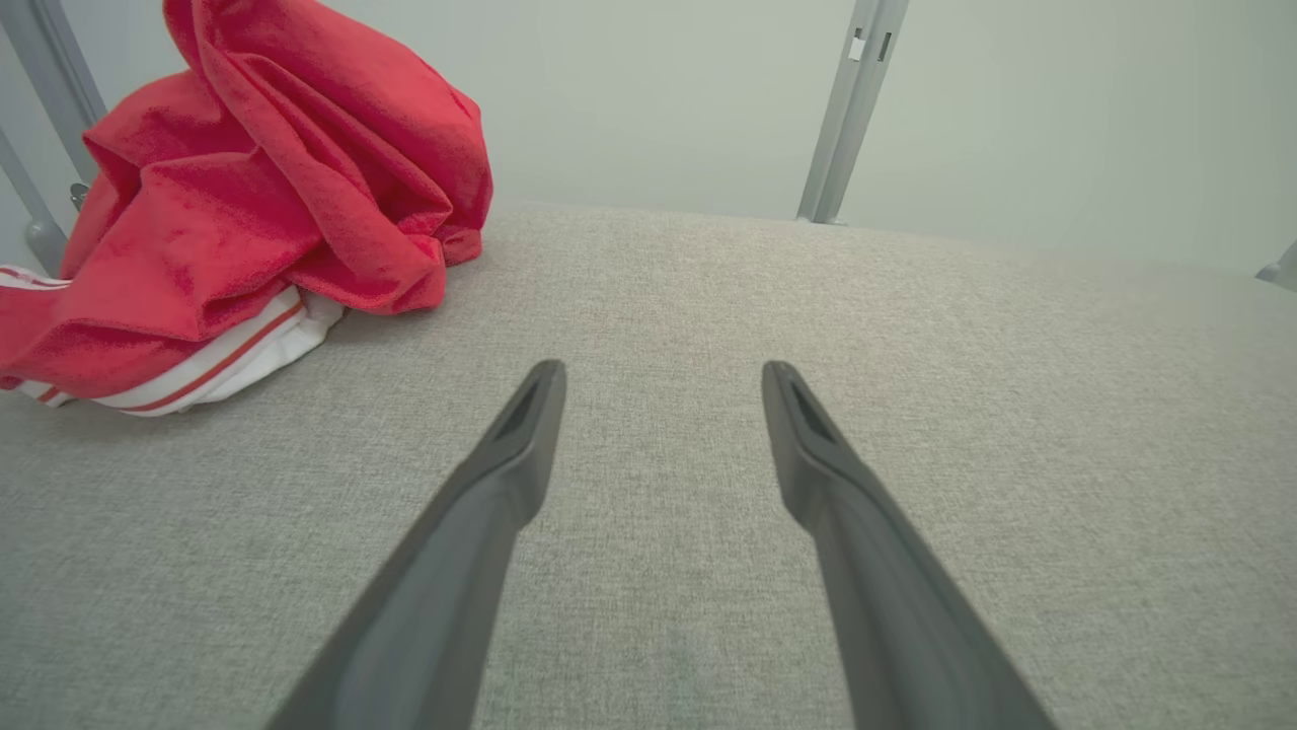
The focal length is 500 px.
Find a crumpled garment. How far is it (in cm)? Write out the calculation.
Position in the image: (264, 193)
Edges: (144, 415), (379, 34)
Span in pixels = √((379 − 144)² + (415 − 34)²) = 448 px
Physical span ≈ 18.0 cm
Depth = focal length × physical span / span in pixels = 500 × 18.0 / 448 = 20.1 cm
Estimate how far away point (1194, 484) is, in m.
0.21
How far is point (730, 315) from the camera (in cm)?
27.4
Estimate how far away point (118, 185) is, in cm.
20.5
